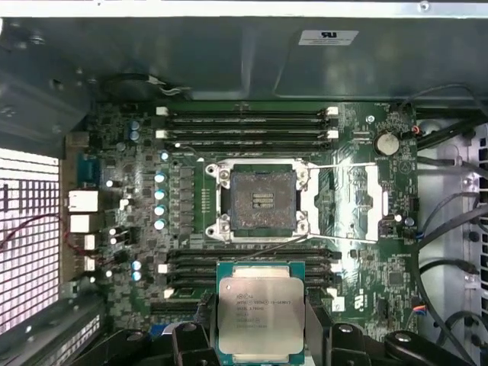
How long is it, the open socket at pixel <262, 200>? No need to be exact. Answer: 14 cm
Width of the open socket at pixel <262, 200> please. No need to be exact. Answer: 7 cm
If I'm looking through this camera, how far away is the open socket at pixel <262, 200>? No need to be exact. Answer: 27 cm
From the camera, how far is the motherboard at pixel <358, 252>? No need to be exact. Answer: 27 cm
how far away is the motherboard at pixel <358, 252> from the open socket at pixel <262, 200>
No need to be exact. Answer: 10 cm
